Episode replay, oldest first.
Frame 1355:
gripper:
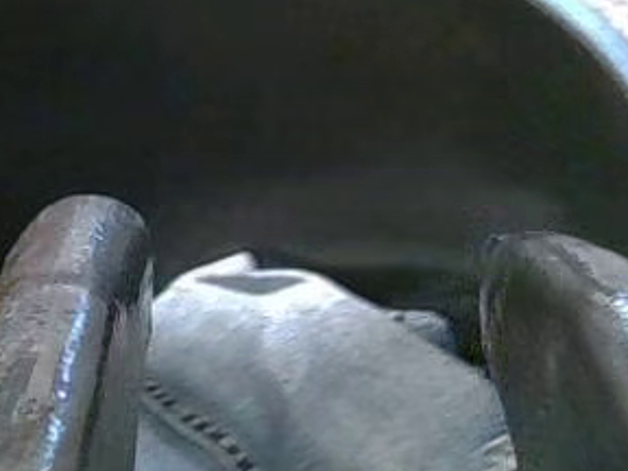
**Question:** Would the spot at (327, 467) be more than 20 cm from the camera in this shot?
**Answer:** Yes.

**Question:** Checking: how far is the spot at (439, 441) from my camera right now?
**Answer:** About 31.0 cm.

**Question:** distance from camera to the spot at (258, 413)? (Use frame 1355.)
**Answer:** About 33.8 cm.

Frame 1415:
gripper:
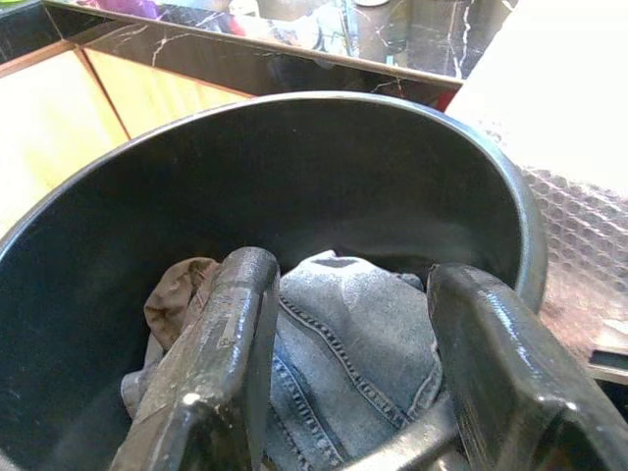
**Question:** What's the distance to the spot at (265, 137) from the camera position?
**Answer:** About 34.9 cm.

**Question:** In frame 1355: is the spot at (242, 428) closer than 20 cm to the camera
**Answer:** No.

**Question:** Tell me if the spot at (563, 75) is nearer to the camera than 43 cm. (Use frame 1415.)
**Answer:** Yes.

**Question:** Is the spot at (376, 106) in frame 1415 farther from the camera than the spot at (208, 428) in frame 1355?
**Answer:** No.

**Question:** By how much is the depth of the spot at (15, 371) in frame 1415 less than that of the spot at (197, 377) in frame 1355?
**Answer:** 9.1 cm.

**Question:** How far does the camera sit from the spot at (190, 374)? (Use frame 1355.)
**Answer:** About 34.3 cm.

